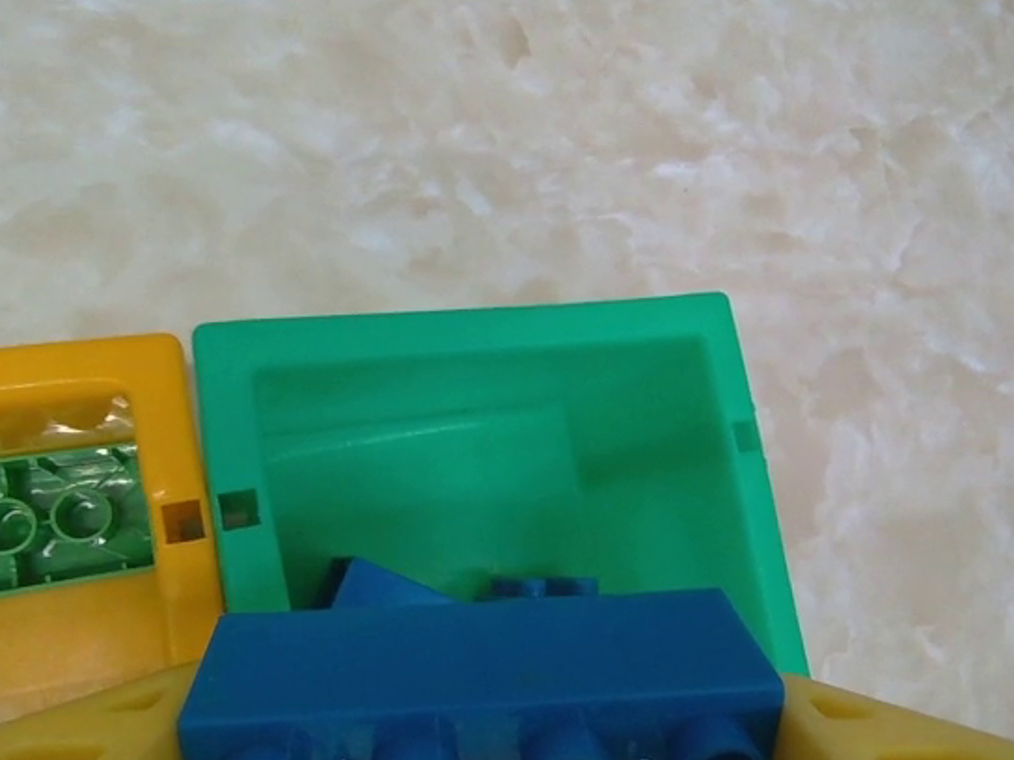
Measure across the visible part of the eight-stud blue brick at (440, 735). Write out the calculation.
Real span ≈ 6.3 cm
Endpoints: (179, 735), (774, 735)
Span in pixels = 774 − 179 = 595 px
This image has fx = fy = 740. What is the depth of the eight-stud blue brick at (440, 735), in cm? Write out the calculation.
Depth = focal length × real span / span in pixels = 740 × 6.3 / 595 = 7.8 cm
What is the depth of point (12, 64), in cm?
20.4
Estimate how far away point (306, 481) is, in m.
0.210
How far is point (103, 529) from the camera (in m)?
0.173
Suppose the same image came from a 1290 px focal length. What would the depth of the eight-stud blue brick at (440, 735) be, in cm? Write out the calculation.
Depth = focal length × real span / span in pixels = 1290 × 6.3 / 595 = 13.7 cm
